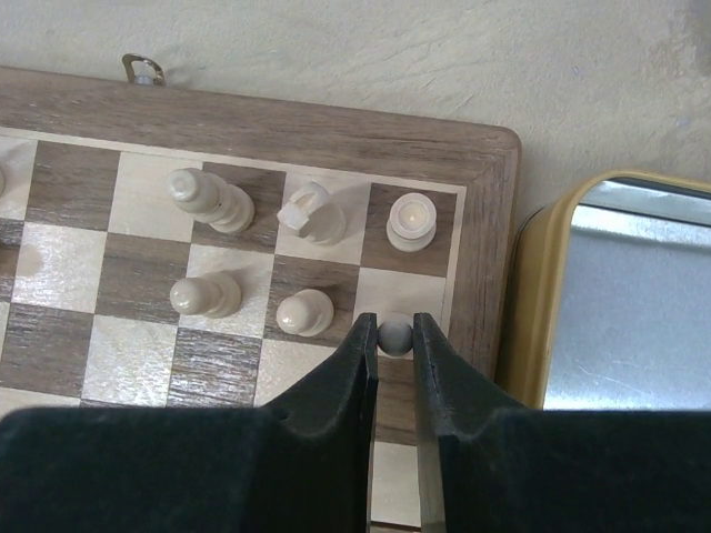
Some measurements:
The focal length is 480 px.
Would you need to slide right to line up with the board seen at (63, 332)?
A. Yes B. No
B. No
